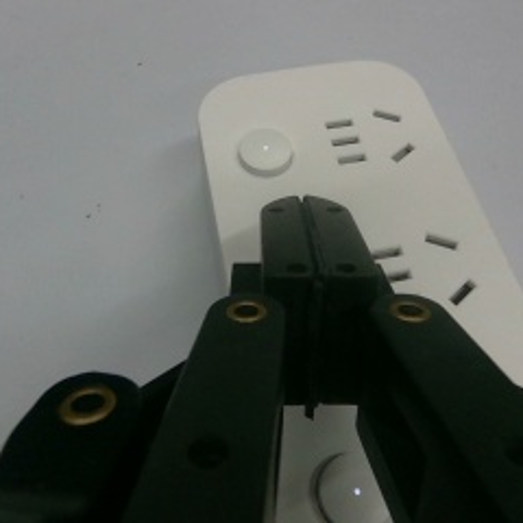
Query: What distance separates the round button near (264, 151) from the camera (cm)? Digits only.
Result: 12.8
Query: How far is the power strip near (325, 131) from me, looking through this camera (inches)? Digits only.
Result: 5.2
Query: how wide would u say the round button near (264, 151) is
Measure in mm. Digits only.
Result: 15
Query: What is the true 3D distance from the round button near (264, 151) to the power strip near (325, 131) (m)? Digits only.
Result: 0.019
